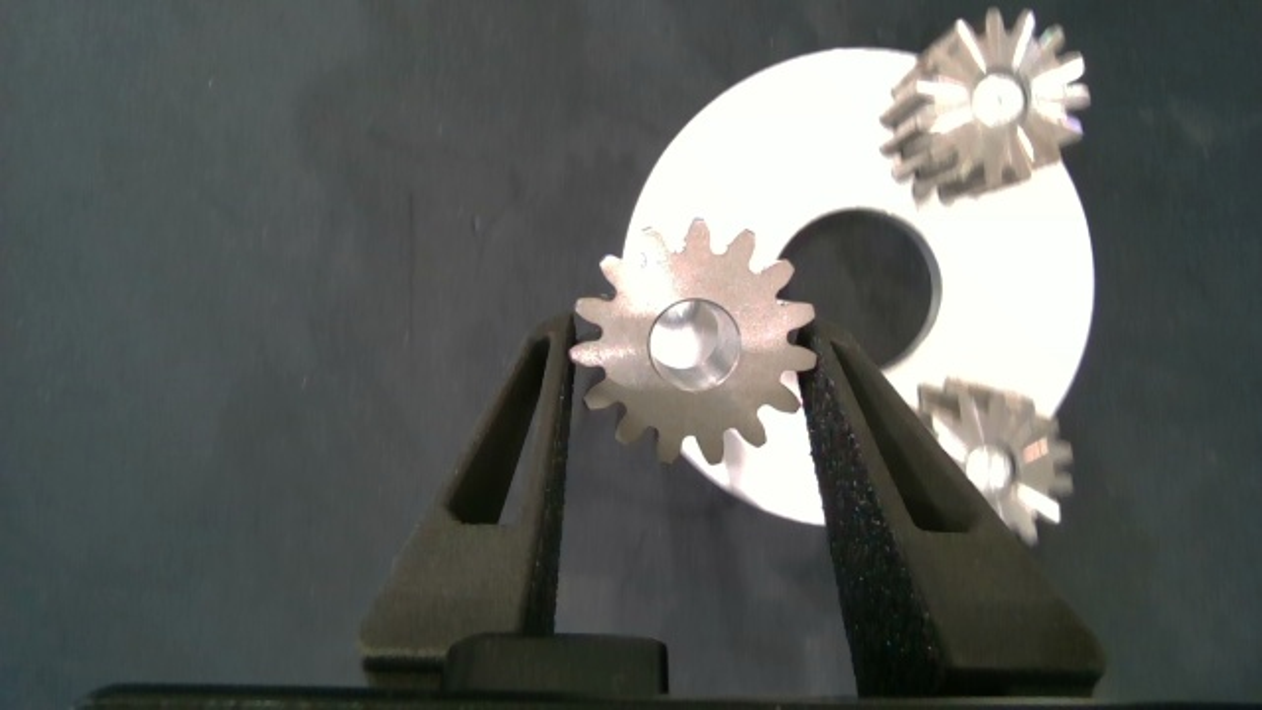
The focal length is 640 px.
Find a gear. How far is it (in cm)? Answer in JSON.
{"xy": [695, 354], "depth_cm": 11.8}
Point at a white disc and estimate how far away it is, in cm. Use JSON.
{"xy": [773, 164], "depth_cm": 18.5}
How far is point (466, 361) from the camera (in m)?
0.200
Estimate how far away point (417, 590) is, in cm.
6.8
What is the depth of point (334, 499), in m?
0.206
